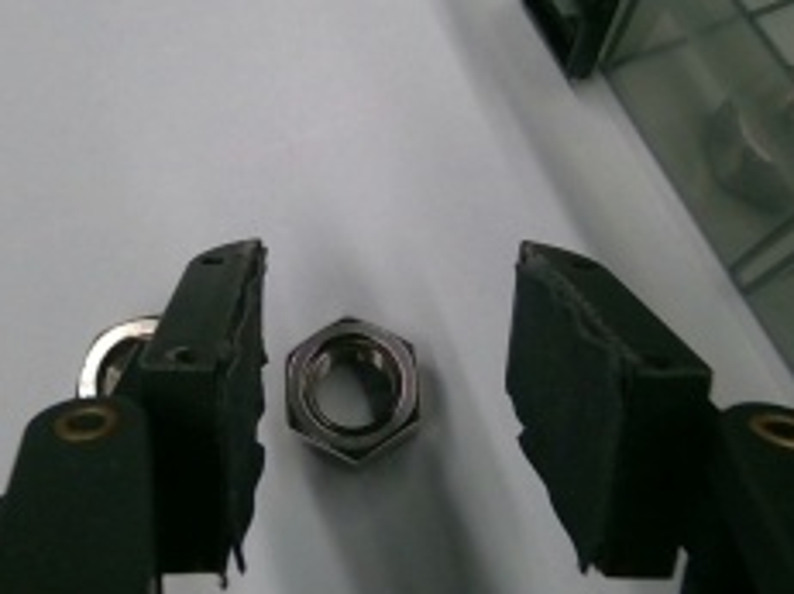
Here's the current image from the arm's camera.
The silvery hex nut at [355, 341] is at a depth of 12.0 centimetres.
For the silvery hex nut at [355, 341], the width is 2.0 centimetres.
